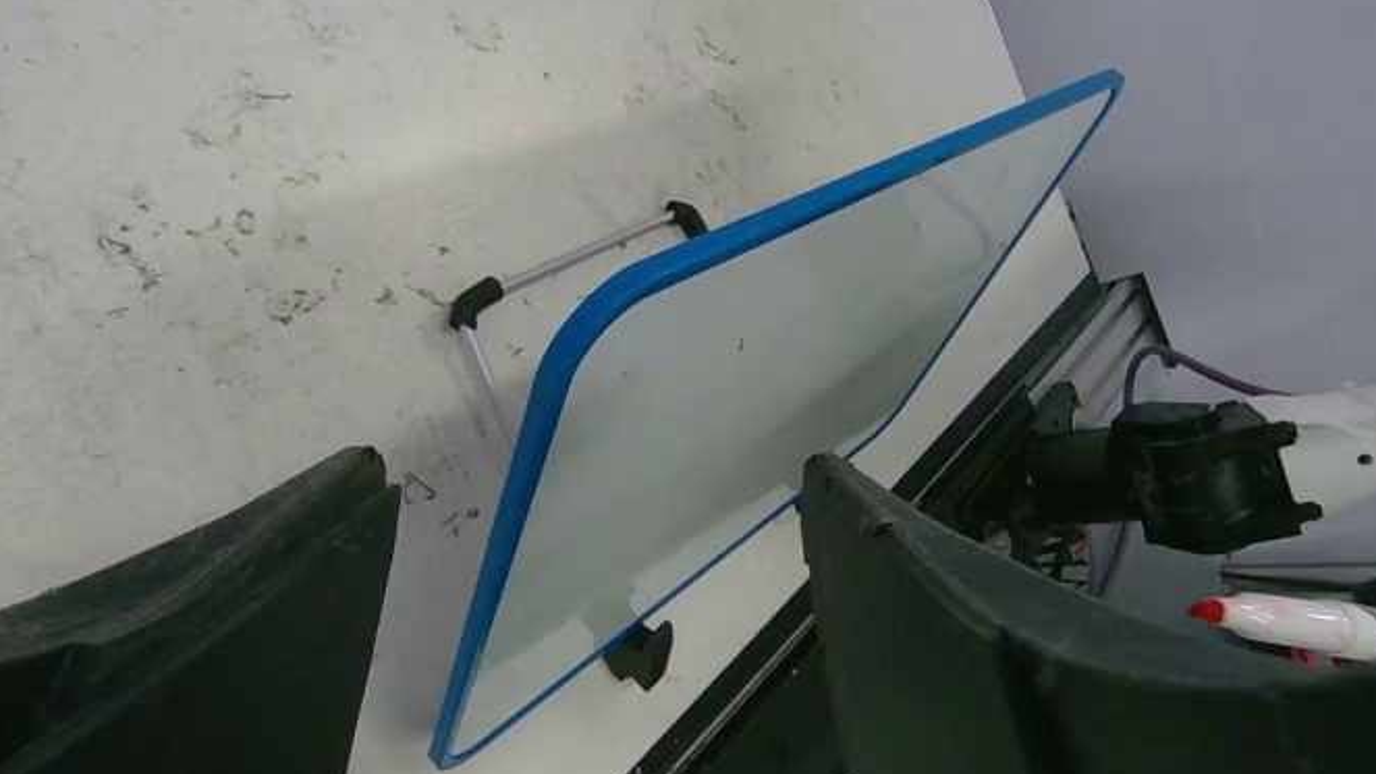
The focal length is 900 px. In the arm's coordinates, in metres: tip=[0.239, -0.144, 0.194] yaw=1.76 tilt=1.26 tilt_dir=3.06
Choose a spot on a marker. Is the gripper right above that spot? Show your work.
Marker: at (1304, 625)
Going straight down, the gripper lands at: (241, 536)
Offset right in the image ≈ 0.104 m
Offset up in the image ≈ -0.025 m
Image right, in the arm's axes = (cos(yaw), sin(yaw)) = (cos(1.76), sin(1.76)) = (-0.188, 0.982)
Image up, in the arm's axes = (-sin(yaw), cos(yaw)) = (-0.982, -0.188)
Move = offset right × image right + offset up × image up = 0.104 × (-0.188, 0.982) + (-0.025) × (-0.982, -0.188) = (0.005, 0.107) m
Target = tip + move = (0.239, -0.144) + (0.005, 0.107) = (0.244, -0.037) m
Length of the move = √(0.005² + 0.107²) = 0.107 m
Lined up (within 0.02 m)? 0.107 ≥ 0.02, so no
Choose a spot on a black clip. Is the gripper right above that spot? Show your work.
Black clip: at (640, 652)
Going straight down, the gripper lands at: (241, 536)
Offset right in the image ≈ 0.147 m
Offset up in the image ≈ -0.036 m
Image right, in the arm's axes = (cos(yaw), sin(yaw)) = (cos(1.76), sin(1.76)) = (-0.188, 0.982)
Image up, in the arm's axes = (-sin(yaw), cos(yaw)) = (-0.982, -0.188)
Move = offset right × image right + offset up × image up = 0.147 × (-0.188, 0.982) + (-0.036) × (-0.982, -0.188) = (0.008, 0.151) m
Target = tip + move = (0.239, -0.144) + (0.008, 0.151) = (0.247, 0.007) m
Length of the move = √(0.008² + 0.151²) = 0.151 m
Lined up (within 0.02 m)? 0.151 ≥ 0.02, so no
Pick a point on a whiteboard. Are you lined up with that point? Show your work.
Whiteboard: at (744, 397)
Going straight down, the gripper lands at: (241, 536)
Offset right in the image ≈ 0.098 m
Offset up in the image ≈ 0.038 m
Image right, in the arm's axes = (cos(yaw), sin(yaw)) = (cos(1.76), sin(1.76)) = (-0.188, 0.982)
Image up, in the arm's axes = (-sin(yaw), cos(yaw)) = (-0.982, -0.188)
Move = offset right × image right + offset up × image up = 0.098 × (-0.188, 0.982) + 0.038 × (-0.982, -0.188) = (-0.056, 0.089) m
Target = tip + move = (0.239, -0.144) + (-0.056, 0.089) = (0.183, -0.055) m
Length of the move = √((-0.056)² + 0.089²) = 0.105 m
Lined up (within 0.02 m)? 0.105 ≥ 0.02, so no
